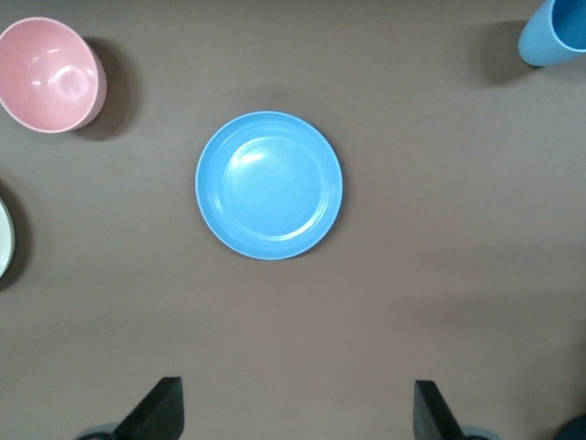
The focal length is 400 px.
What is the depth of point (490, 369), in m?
0.586
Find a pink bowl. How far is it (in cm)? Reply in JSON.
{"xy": [49, 73], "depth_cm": 52.4}
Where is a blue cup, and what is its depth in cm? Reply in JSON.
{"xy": [572, 30], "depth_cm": 47.4}
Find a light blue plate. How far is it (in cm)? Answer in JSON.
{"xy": [269, 185], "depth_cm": 54.8}
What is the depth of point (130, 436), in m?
0.112
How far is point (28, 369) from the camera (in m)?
0.618
